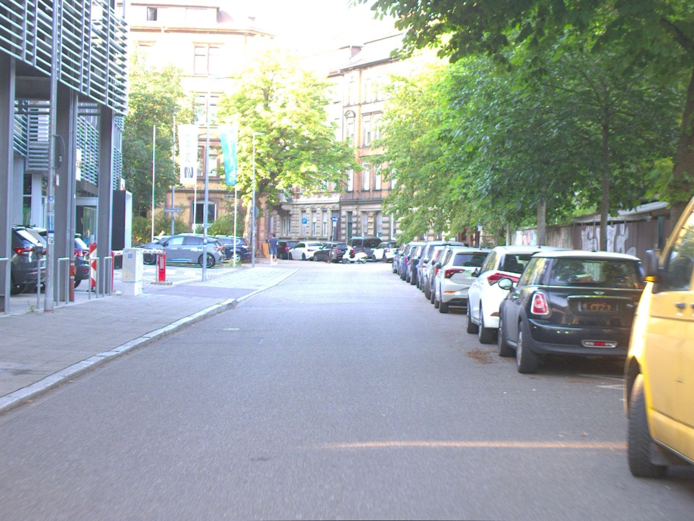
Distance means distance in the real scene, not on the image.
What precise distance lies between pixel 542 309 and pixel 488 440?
5233mm

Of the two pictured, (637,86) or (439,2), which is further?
(637,86)

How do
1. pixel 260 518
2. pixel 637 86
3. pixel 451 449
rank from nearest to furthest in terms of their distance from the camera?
pixel 260 518 < pixel 451 449 < pixel 637 86

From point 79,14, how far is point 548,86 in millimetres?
9777

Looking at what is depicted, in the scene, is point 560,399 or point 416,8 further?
point 416,8

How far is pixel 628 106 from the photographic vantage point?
3204 centimetres

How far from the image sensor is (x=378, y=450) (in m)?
10.5

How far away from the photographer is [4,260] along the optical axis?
24.4 m

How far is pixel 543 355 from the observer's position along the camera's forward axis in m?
16.7

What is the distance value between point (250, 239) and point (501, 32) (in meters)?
51.1

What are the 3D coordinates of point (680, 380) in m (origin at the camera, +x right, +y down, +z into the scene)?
(1.92, 0.69, 8.53)

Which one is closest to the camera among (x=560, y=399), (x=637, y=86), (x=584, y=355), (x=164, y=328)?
(x=560, y=399)

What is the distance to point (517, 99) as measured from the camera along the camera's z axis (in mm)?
34094

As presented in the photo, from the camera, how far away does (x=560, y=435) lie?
11550 mm

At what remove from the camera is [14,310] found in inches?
989

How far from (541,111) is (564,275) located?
15.9 m

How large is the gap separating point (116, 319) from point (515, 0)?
8312mm

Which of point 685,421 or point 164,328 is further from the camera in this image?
point 164,328

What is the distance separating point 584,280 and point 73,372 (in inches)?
224

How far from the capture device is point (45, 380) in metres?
14.7

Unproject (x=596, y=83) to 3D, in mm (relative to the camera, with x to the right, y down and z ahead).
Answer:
(5321, -3755, 31682)

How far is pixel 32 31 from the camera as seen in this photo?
994 inches

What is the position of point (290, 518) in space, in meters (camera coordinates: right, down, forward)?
(-0.30, 1.36, 7.93)
